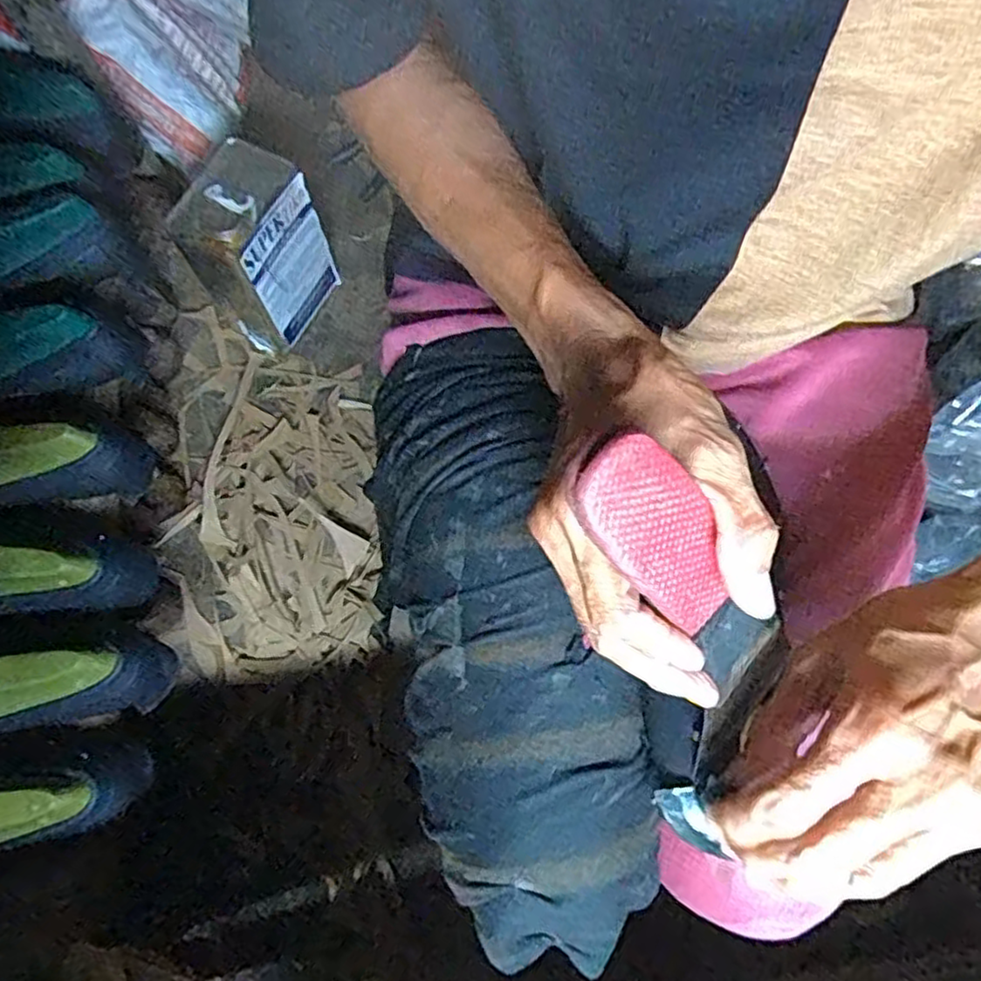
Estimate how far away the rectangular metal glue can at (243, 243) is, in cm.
92.4
